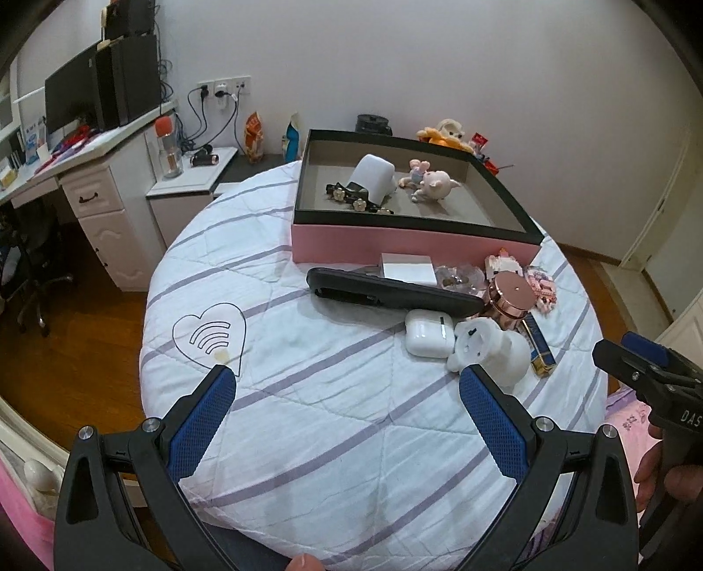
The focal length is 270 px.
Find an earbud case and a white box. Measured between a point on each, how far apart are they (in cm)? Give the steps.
Earbud case: at (429, 337), depth ~ 20.1 cm
White box: at (407, 268), depth ~ 24.3 cm
Gap in the image plane ~ 5.7 cm
Depth gap = 24.3 - 20.1 = 4.2 cm
Straight-line distance = sqrt(gap in the image plane**2 + depth gap**2) = sqrt(5.7**2 + 4.2**2) = 7.1 cm
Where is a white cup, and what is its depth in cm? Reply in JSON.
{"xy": [371, 178], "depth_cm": 30.1}
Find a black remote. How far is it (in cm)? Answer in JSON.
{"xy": [391, 294], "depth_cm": 20.9}
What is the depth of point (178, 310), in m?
0.202
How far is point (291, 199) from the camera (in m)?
0.326
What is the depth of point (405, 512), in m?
0.126
